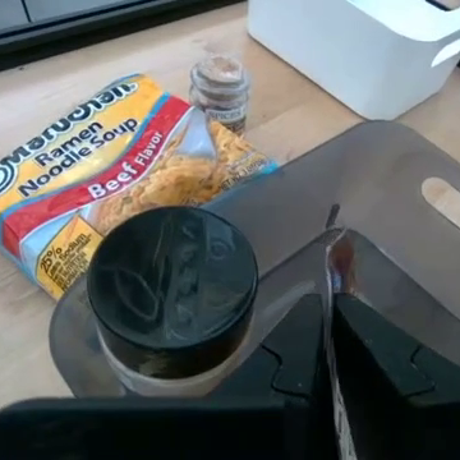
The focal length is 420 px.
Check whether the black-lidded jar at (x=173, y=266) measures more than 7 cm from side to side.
No.
